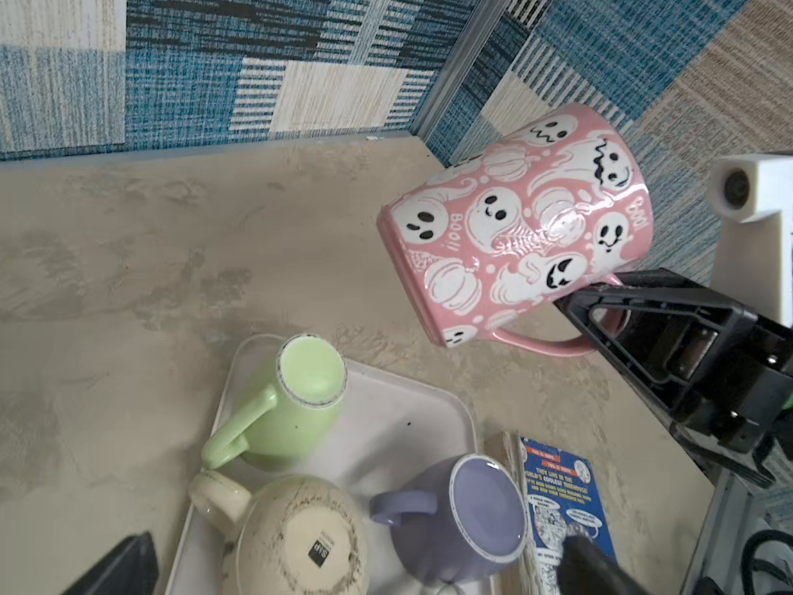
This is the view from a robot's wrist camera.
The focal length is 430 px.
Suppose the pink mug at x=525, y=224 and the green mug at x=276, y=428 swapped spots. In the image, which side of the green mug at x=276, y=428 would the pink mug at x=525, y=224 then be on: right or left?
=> left
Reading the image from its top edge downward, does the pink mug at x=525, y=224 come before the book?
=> yes
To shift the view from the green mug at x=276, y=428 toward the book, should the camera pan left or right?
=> right
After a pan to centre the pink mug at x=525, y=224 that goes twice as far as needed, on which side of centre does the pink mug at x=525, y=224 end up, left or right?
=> left
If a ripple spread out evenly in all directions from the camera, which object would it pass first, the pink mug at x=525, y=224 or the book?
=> the pink mug
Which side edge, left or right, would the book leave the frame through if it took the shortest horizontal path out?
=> right
